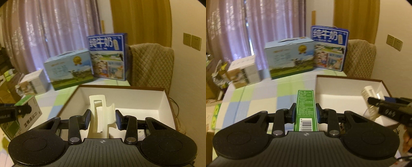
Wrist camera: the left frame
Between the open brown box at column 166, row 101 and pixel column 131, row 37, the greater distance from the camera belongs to pixel column 131, row 37.
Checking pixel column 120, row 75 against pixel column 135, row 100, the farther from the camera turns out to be pixel column 120, row 75.
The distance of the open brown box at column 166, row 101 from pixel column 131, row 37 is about 49.1 centimetres.
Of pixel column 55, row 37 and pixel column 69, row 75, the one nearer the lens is pixel column 69, row 75.
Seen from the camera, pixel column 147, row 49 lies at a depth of 58.7 centimetres.
